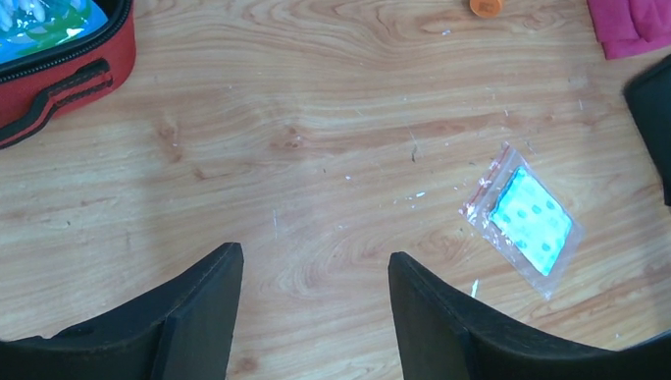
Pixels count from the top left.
depth of the blue packet @ <0, 10>
I need it in cm. Roughly is fine. Answer in JSON. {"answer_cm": 23}
Please report the distance between the lens and the surface at <449, 326>. I need it in cm. Roughly is fine. Answer in JSON. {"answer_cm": 8}
Please tell me the depth of the surface at <597, 139> as seen from the camera. I need it in cm. Roughly is fine. Answer in JSON. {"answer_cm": 47}
